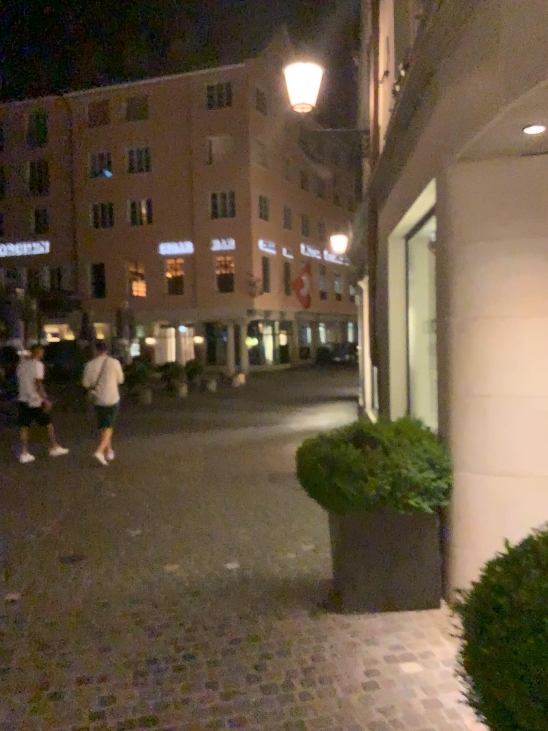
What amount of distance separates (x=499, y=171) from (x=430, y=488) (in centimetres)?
189

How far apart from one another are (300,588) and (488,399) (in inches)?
68.2

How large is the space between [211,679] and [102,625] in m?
0.96

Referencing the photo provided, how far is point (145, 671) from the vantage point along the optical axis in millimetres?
3146

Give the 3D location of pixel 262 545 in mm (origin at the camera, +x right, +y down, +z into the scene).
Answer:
(-82, 1513, 4957)

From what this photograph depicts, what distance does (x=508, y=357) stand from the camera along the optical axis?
3.56m

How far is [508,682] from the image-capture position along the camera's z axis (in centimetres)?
134

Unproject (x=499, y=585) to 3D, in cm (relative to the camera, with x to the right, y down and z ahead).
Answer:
(54, 54, 147)

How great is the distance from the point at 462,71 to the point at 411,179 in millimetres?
1357

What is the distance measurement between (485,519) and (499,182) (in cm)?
197

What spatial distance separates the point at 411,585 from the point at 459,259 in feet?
6.48

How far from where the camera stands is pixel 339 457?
371cm

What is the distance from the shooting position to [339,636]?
11.1 feet

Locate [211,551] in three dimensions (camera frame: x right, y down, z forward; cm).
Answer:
(-49, 154, 488)

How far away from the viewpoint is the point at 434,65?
3.65 meters

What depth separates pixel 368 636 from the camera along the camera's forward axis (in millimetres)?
3357

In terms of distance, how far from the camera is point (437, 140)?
11.9ft

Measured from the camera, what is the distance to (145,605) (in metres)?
3.93
